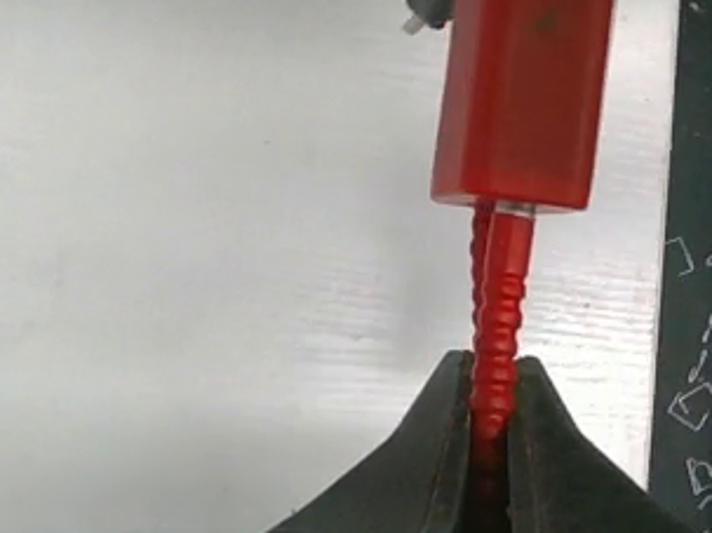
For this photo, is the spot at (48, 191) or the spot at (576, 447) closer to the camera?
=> the spot at (576, 447)
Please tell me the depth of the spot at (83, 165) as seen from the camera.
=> approximately 305 mm
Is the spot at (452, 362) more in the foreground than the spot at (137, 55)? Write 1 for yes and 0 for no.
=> 1
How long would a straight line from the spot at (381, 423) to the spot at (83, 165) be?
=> approximately 124 mm
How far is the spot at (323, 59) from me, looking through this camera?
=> approximately 309 mm
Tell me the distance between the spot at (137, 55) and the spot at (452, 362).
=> approximately 211 mm
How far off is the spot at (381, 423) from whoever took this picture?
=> approximately 291 mm
